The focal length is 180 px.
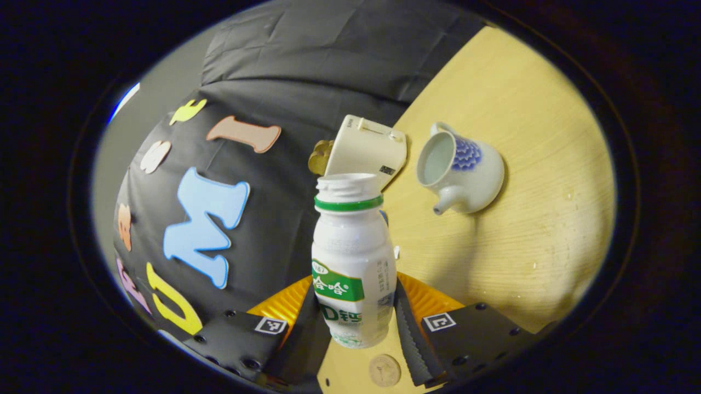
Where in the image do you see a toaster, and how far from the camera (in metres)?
[367,153], 0.357 metres

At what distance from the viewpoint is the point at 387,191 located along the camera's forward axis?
0.440m

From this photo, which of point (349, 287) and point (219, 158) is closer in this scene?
point (349, 287)

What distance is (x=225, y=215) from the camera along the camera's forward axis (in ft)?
1.459

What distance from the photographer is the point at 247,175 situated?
50.4cm

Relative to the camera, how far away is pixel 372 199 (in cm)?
9.1

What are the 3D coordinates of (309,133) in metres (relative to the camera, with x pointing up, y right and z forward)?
(0.290, -0.159, 0.612)

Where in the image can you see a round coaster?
(384,370)

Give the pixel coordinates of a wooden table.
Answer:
[526,230]

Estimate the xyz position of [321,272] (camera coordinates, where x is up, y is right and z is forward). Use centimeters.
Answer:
(-4.8, -1.7, 9.3)

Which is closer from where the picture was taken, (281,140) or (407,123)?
(407,123)

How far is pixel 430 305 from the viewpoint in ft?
0.263

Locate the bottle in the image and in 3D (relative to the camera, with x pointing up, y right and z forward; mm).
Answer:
[354, 257], at (-34, 2, 87)

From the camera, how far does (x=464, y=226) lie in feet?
0.543

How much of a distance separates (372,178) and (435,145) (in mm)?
124

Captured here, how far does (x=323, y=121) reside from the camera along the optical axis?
609 mm

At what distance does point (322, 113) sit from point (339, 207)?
64.5 cm

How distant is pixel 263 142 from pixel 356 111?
356 mm

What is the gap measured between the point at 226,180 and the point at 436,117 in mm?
631

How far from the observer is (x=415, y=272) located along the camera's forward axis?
217 mm

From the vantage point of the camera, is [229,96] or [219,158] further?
[229,96]

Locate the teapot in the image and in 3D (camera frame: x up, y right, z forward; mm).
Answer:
(460, 169), at (28, 90, 122)
